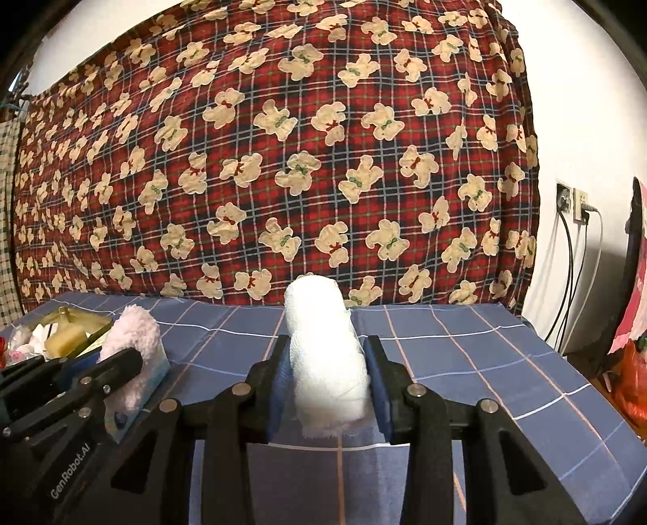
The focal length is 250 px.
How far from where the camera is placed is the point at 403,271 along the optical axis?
435 mm

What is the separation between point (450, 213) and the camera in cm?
39.9

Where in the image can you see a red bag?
[632,384]

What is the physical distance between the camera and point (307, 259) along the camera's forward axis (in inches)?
17.13

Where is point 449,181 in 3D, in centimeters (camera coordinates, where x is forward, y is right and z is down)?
(37.9, 21.8, -17.1)

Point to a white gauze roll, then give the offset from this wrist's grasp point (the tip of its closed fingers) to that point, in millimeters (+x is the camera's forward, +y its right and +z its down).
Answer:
(326, 355), offset (-27, -1, -4)

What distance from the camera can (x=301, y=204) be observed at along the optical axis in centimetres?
40.4

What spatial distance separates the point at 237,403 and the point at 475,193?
1.599ft

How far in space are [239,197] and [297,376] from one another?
1.185 ft

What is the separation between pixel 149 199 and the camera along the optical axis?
1.200 ft

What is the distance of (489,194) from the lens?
0.383 meters

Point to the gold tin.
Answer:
[76, 319]

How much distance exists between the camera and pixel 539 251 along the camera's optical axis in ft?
1.401

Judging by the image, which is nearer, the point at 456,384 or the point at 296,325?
the point at 296,325

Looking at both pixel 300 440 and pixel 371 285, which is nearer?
pixel 300 440

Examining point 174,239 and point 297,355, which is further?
point 174,239

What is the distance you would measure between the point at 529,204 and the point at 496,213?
0.079 metres

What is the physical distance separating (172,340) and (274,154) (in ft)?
1.096

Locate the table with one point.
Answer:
[465,355]

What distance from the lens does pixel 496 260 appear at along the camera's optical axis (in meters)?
0.429

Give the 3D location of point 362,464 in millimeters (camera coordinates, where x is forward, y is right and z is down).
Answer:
(153, 28, 146)
